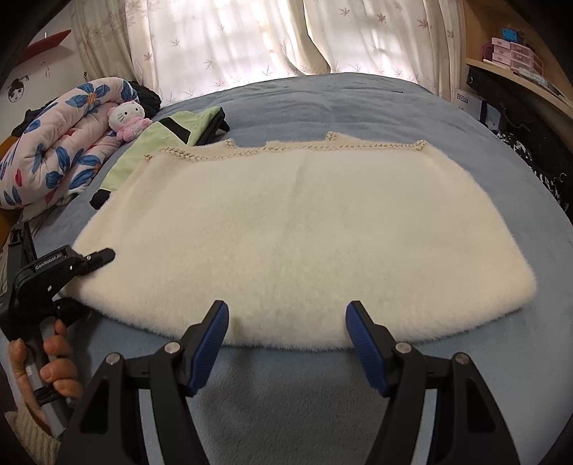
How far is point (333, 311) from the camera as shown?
0.14 m

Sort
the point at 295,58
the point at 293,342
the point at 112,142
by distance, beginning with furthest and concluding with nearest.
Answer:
1. the point at 295,58
2. the point at 112,142
3. the point at 293,342

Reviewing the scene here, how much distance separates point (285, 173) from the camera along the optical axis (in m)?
0.24

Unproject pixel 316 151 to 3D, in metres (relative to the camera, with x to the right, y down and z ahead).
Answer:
(0.039, -0.128, 0.276)

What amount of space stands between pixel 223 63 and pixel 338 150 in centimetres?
110.1

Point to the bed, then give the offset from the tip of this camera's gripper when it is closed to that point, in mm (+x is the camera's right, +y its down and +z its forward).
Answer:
(322, 404), offset (21, 65, -15)

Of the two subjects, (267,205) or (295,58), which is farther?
(295,58)

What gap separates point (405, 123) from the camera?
1.276 feet

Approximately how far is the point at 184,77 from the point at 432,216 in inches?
52.16

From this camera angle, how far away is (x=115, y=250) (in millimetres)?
182

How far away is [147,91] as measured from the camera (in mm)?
799

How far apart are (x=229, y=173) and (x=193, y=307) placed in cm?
16.9

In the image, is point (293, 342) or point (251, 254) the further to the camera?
point (251, 254)

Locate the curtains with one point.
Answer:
(232, 39)

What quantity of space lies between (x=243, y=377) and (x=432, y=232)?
0.20m

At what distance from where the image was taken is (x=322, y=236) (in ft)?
0.57

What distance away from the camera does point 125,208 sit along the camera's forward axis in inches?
8.65

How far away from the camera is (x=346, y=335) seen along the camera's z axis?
0.420ft

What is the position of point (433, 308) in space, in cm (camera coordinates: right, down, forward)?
(10.3, 4.3, 12.5)
